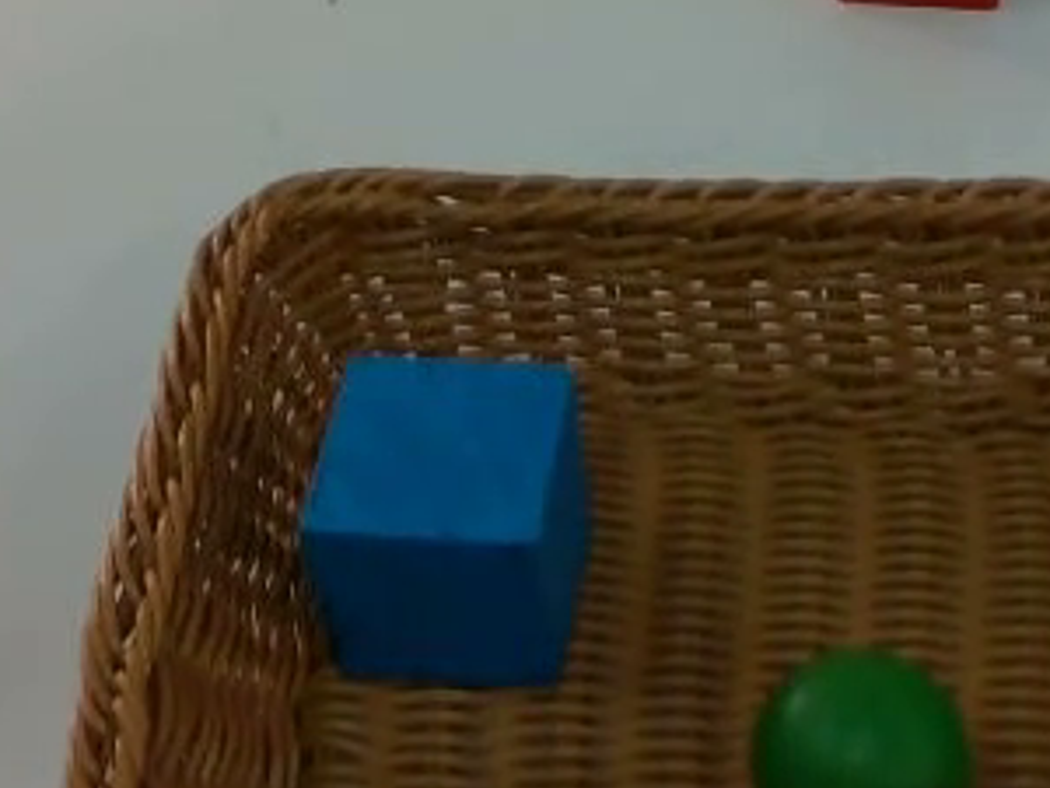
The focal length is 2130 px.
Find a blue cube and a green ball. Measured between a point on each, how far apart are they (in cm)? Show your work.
Blue cube: pixel (446, 516), depth ≈ 42.7 cm
Green ball: pixel (859, 744), depth ≈ 40.7 cm
Difference across the image ≈ 9.2 cm
Depth difference = 42.7 − 40.7 = 2.0 cm
Total distance = √(difference across the image² + depth difference²) = √(9.2² + 2.0²) = 9.4 cm
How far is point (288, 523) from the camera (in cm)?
49.0
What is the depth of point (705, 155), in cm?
60.4
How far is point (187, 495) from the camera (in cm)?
44.7
